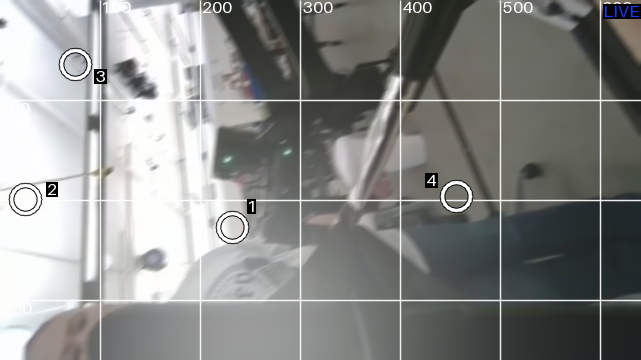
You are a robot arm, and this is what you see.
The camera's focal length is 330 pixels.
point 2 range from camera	2.68 m
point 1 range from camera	4.52 m
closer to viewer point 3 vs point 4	point 4
